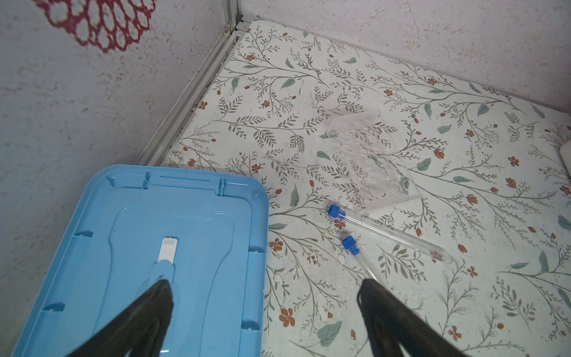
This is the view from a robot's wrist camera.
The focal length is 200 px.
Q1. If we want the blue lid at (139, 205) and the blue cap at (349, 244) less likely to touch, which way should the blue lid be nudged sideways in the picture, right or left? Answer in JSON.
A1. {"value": "left"}

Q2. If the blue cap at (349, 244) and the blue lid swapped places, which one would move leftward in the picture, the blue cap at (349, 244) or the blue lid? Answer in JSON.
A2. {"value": "the blue cap"}

